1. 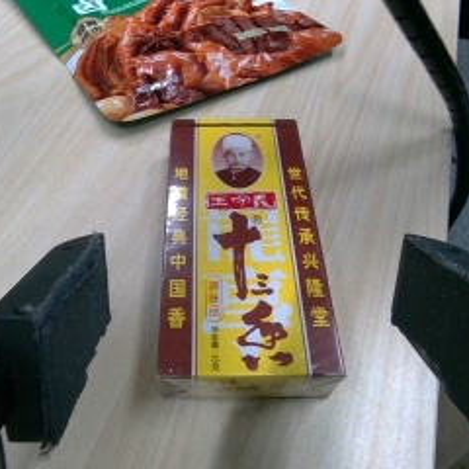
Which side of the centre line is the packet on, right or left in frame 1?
Left.
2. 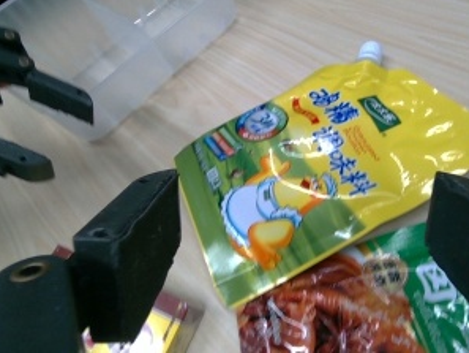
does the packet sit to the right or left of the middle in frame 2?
Right.
